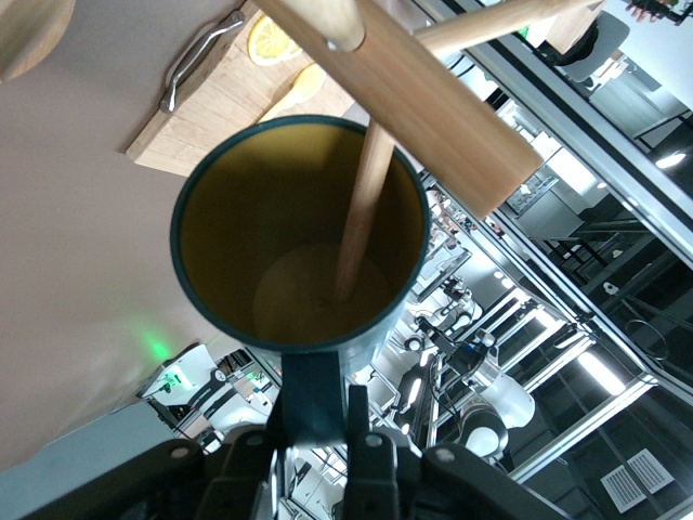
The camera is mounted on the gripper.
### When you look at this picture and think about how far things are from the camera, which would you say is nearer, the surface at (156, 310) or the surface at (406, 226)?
surface at (406, 226)

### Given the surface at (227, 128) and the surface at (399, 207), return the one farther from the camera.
surface at (227, 128)

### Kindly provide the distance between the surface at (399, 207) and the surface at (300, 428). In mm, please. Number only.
84

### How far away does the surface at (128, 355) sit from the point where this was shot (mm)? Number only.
876

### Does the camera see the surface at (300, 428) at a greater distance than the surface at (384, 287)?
no

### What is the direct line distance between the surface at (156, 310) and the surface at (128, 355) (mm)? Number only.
159

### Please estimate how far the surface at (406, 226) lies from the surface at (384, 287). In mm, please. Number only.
46

